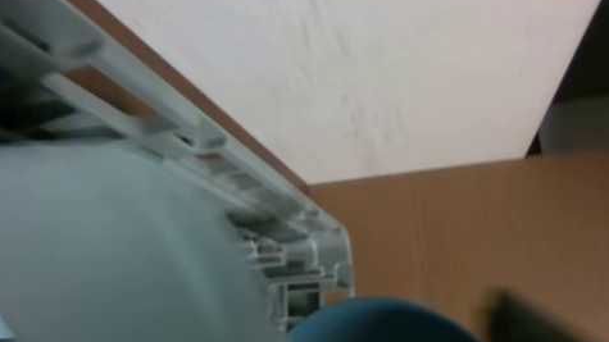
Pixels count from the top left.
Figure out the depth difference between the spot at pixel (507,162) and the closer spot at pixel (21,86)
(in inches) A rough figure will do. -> 18 inches
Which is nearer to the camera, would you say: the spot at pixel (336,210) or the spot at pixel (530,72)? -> the spot at pixel (530,72)
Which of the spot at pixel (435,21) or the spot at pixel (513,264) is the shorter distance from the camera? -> the spot at pixel (435,21)
